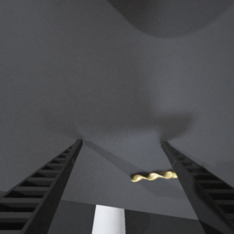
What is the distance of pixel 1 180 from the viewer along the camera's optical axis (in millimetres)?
149

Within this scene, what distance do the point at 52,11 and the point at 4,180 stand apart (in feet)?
0.76

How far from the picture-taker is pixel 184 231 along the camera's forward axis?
0.34 m

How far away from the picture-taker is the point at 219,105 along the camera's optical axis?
94 mm

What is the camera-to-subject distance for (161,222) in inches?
13.22

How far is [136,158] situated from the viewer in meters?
0.13

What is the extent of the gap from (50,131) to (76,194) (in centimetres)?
13.5

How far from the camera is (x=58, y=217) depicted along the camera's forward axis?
272mm

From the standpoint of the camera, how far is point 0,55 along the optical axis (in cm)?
7.6

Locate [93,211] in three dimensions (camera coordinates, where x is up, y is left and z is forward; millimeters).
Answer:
(-307, 75, 305)

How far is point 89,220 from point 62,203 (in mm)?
97

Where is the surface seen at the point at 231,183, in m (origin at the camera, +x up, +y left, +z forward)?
(-0.108, -0.187, 0.154)

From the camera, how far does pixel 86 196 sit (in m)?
0.17

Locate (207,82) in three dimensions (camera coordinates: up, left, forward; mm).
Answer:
(31, -81, 85)

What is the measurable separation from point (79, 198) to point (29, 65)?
0.21 meters

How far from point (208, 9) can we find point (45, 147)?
19.6 cm

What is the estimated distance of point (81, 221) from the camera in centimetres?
27.9
